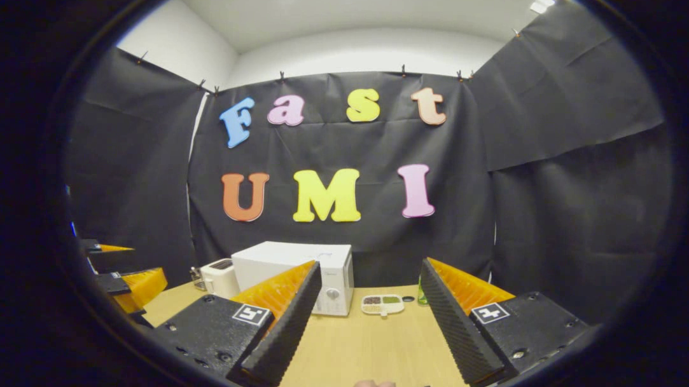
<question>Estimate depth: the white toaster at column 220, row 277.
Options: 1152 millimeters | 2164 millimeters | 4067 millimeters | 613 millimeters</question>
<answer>613 millimeters</answer>
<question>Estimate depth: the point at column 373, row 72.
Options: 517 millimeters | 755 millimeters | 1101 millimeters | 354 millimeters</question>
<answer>1101 millimeters</answer>
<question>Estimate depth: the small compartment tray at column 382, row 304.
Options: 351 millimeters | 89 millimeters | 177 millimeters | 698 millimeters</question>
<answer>698 millimeters</answer>
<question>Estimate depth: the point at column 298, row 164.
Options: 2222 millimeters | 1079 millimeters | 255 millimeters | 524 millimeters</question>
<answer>1079 millimeters</answer>
